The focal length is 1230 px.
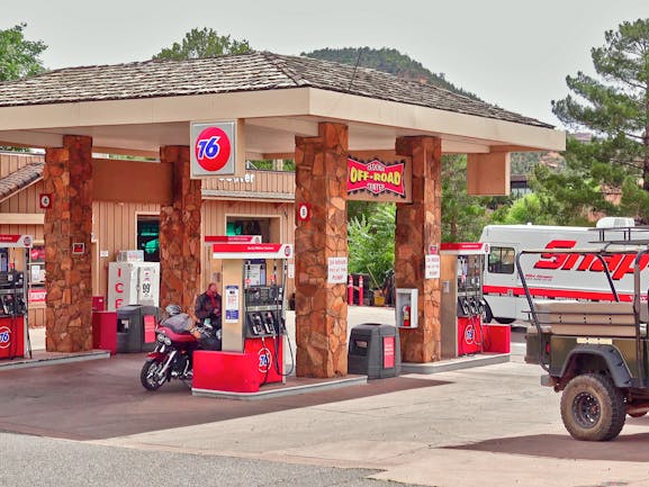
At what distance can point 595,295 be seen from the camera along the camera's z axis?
108 ft

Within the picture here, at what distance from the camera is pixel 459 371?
903 inches

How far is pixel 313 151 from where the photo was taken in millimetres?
20298

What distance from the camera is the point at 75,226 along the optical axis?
78.7ft

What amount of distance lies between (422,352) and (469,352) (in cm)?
205

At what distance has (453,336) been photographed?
79.2 feet

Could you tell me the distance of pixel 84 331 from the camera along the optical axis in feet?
79.4

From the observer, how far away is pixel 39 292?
3177 centimetres

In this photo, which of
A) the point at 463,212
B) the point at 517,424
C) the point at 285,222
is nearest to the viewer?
the point at 517,424

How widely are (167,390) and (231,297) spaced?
2095 millimetres

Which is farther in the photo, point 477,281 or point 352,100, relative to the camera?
point 477,281

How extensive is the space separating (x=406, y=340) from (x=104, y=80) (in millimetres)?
7389

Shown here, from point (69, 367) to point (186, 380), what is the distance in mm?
3982

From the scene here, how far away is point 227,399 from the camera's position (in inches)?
720

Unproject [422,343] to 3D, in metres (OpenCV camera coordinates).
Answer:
(1.80, 1.84, 22.74)

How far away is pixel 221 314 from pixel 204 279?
1784 cm

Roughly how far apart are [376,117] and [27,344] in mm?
8534

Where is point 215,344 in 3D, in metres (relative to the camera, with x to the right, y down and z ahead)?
(-1.70, 1.58, 19.20)

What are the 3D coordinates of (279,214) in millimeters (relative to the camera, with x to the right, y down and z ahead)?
(-1487, -967, 40695)

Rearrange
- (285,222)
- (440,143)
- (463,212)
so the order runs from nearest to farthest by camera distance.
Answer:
(440,143) → (285,222) → (463,212)

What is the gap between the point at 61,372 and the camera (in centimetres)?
2183

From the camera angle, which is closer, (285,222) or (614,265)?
(614,265)

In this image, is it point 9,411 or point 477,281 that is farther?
point 477,281
